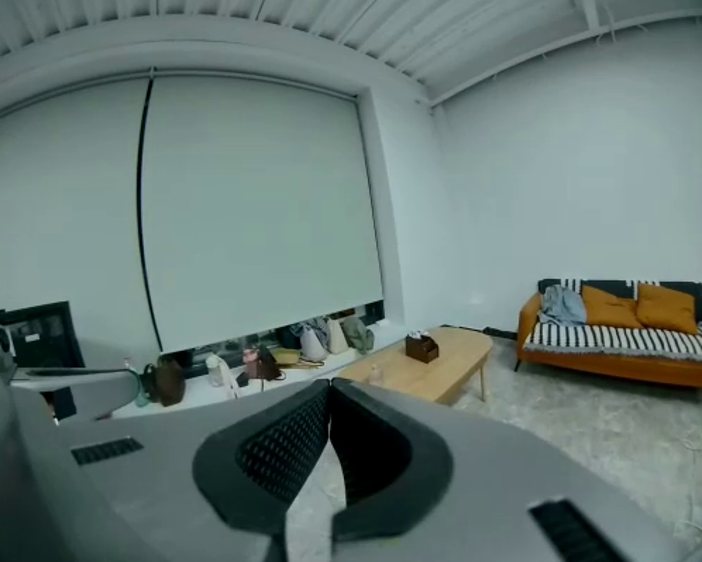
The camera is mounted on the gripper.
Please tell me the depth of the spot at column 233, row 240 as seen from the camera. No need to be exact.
It's roughly 4 ft from the lens.
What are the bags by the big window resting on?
They are resting on a white window ledge.
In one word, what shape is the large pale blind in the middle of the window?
Rectangular
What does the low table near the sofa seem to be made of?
It seems to be made of light-coloured wood.
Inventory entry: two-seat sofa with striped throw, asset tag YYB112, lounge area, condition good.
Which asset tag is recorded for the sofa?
YYB112
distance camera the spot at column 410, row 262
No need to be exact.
That's 6 ft.
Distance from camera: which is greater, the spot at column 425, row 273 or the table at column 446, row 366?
Probably the spot at column 425, row 273.
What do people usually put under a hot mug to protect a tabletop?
A coaster
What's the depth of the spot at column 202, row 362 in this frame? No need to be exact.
It's 4 ft away.
